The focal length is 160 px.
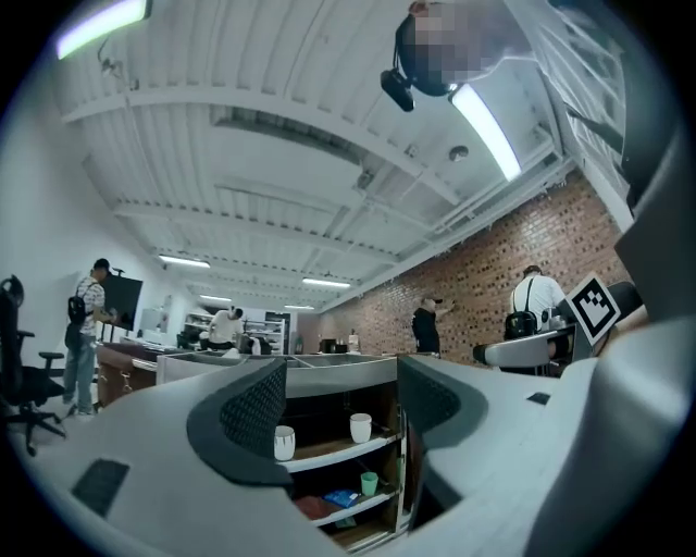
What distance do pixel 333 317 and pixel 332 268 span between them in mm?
2537

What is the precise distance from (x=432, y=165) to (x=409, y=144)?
1.140ft

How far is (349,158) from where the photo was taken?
1.40 metres

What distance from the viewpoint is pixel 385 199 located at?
2.09 meters

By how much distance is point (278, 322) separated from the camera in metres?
4.98

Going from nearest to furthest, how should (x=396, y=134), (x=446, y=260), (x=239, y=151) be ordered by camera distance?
1. (x=239, y=151)
2. (x=396, y=134)
3. (x=446, y=260)

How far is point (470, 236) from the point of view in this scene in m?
2.29

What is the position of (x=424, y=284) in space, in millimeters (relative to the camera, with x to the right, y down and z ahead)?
(1527, 160, 3020)

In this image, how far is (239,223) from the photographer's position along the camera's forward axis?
2.33 m

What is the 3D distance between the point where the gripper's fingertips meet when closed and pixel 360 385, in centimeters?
46.5

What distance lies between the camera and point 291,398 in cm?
71.2

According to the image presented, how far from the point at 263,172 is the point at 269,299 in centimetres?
432.7

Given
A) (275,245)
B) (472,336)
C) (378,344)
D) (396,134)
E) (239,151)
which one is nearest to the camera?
(239,151)

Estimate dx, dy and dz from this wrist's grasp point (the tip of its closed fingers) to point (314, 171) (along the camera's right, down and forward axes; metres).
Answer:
(-0.311, -1.061, 1.290)

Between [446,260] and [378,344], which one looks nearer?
[446,260]

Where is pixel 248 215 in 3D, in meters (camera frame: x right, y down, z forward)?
(-1.571, -0.970, 2.316)

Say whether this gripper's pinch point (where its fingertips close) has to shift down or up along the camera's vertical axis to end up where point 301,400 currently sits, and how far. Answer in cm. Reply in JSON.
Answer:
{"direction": "down", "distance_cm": 60.8}

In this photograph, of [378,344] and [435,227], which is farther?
[378,344]

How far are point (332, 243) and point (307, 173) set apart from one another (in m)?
1.70

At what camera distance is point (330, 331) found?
6.11 metres

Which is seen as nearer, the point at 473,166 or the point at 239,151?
the point at 239,151

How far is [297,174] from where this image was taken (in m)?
1.41

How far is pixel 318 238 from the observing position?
295.0 cm

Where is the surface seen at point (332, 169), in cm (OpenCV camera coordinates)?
(-13.5, -102.0, 139.3)

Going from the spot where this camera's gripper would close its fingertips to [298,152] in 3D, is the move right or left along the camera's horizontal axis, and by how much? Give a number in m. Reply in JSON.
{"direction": "left", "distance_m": 0.431}

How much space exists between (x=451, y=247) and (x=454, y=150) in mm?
1808

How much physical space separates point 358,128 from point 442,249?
2.39 metres
